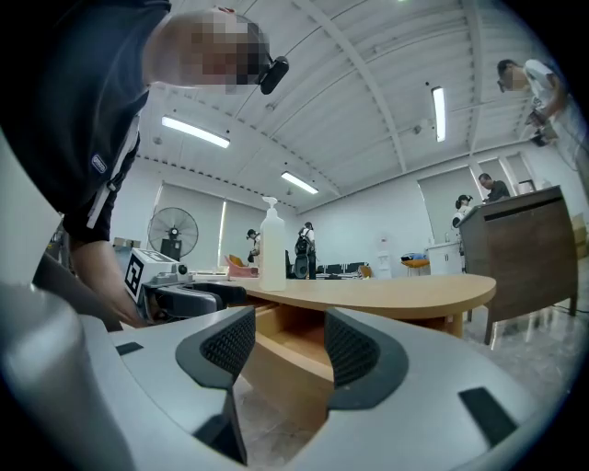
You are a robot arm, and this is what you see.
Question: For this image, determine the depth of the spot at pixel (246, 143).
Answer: Estimated at 7.6ft.

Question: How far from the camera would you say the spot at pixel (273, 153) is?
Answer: Looks like 7.9ft.

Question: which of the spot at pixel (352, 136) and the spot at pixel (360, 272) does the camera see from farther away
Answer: The spot at pixel (360, 272) lies farther out.

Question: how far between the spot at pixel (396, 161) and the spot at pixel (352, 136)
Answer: About 4.7ft, straight-line.

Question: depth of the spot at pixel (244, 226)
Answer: Its depth is about 13.2ft.

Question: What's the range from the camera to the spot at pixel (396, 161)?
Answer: Approximately 8.5ft.

